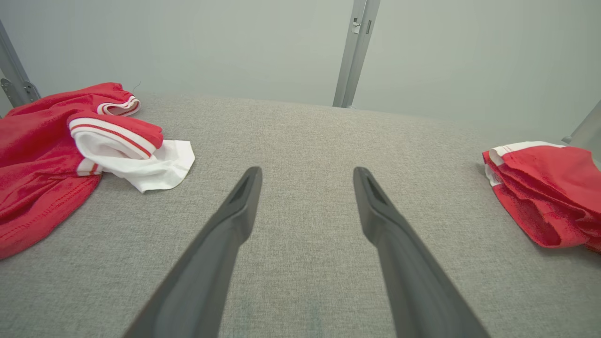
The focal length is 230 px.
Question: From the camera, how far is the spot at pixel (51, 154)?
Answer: 20.3 centimetres.

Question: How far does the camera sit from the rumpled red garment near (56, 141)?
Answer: 20.7 centimetres.

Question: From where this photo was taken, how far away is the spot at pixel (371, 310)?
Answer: 16.3 centimetres.

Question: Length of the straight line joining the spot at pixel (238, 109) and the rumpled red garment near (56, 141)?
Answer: 21.7 centimetres.

